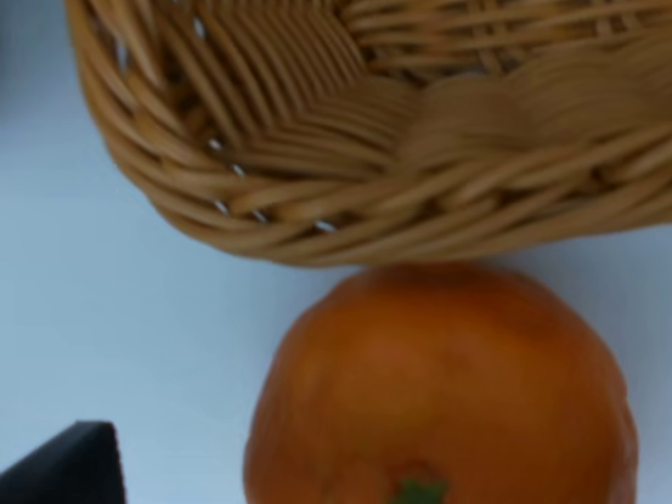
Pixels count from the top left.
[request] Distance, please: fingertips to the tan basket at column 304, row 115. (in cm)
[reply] The separation between the fingertips and the tan basket measures 6.0 centimetres.
